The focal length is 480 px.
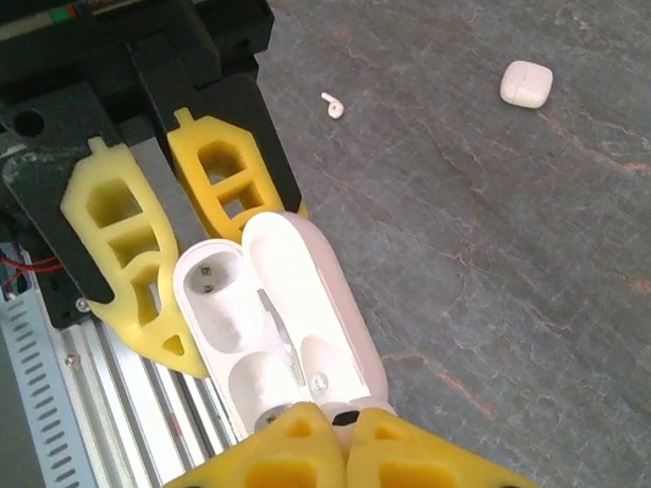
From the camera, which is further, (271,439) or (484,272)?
(484,272)

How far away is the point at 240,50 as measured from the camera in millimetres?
155

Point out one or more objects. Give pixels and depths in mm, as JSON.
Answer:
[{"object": "closed white case", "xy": [524, 82], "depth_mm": 441}, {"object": "loose earbud", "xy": [334, 105], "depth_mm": 477}]

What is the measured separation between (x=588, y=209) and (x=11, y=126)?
1.412 feet

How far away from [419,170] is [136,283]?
0.36 metres

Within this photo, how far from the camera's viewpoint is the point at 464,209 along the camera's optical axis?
42.9cm

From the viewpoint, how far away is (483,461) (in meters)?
0.07

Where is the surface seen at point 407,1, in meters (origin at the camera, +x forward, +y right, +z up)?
(0.518, 0.089, 0.264)

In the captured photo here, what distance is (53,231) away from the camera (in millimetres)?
112

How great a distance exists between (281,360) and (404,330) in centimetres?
29.2

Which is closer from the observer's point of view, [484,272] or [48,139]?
[48,139]

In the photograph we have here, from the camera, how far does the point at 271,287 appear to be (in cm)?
12.1

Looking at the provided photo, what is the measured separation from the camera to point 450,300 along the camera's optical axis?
0.40m

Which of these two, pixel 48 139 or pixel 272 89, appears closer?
pixel 48 139

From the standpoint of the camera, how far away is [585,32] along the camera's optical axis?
47.5 cm

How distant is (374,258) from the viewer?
1.398ft

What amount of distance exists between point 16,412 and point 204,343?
1.346 ft

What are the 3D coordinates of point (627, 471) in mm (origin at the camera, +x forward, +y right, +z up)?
(342, 227, -172)
